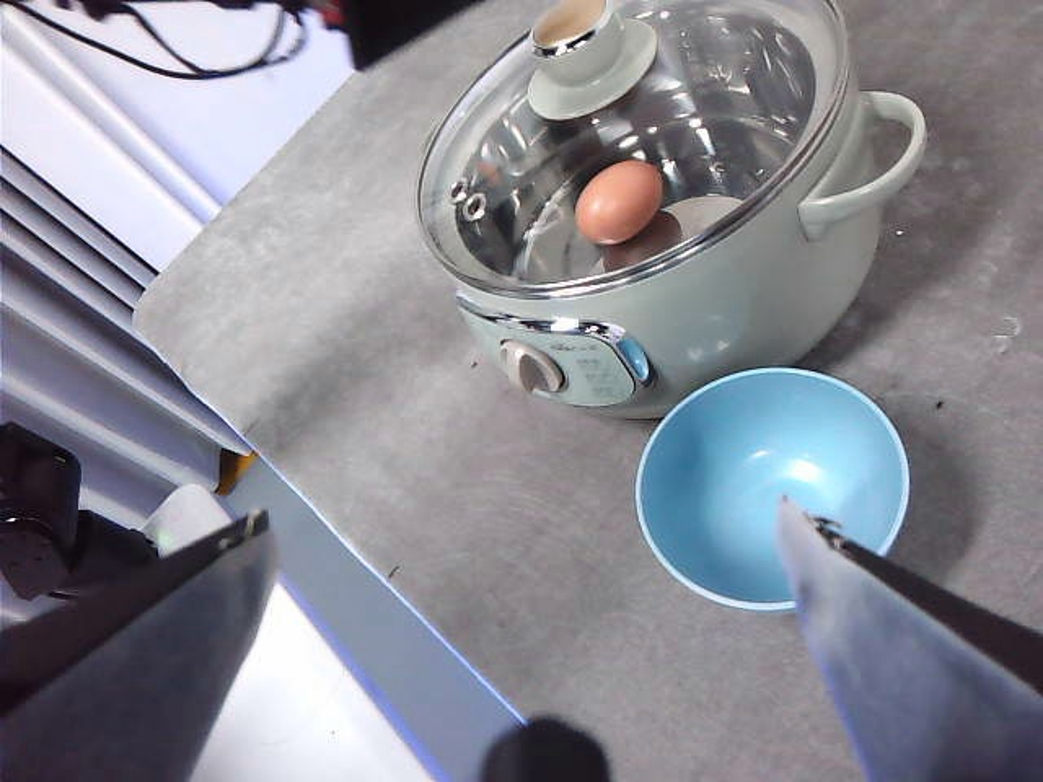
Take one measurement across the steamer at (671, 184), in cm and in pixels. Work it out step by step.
Real size: about 22.8 cm
Edge pixels: (477, 336), (848, 48)
Size in pixels = sqrt((848 - 477)^2 + (336 - 48)^2) = 470 px
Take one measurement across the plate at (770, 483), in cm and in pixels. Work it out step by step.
Real size: about 12.1 cm
Edge pixels: (653, 551), (886, 417)
Size in pixels = sqrt((886 - 653)^2 + (551 - 417)^2) = 269 px
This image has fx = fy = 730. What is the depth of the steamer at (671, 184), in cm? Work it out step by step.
Depth = focal length * real size / size in pixels = 730 * 22.8 / 470 = 35.4 cm
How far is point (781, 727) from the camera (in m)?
0.330
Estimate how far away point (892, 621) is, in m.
0.101
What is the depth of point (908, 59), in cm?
50.5
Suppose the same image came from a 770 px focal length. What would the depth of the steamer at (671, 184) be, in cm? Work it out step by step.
Depth = focal length * real size / size in pixels = 770 * 22.8 / 470 = 37.4 cm
